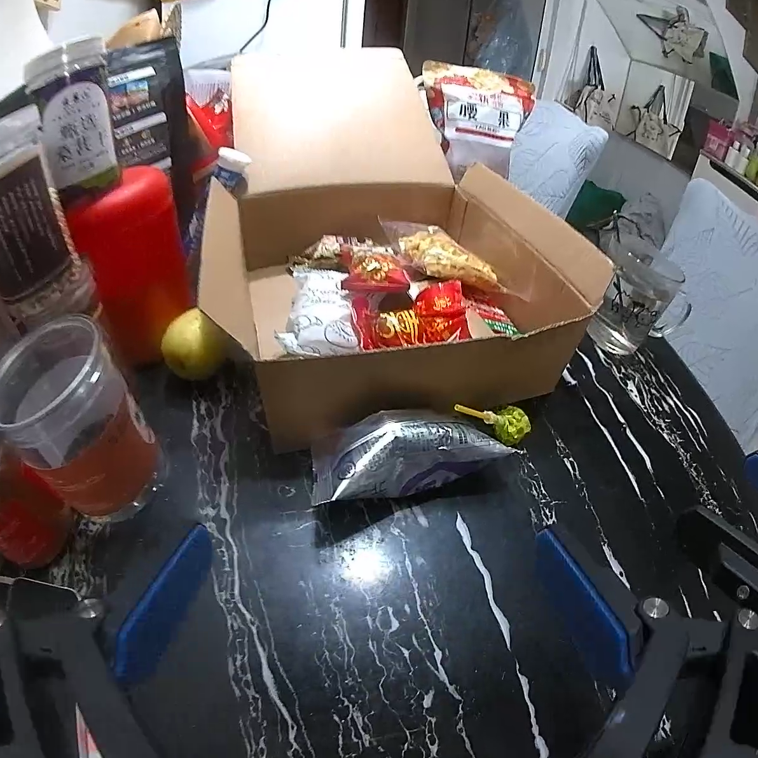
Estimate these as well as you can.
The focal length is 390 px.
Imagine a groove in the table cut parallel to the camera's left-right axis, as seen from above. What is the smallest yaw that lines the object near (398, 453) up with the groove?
14 degrees

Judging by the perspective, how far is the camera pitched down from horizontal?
47 degrees

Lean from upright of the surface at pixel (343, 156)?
52 degrees

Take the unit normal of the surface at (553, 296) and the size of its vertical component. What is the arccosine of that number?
88 degrees

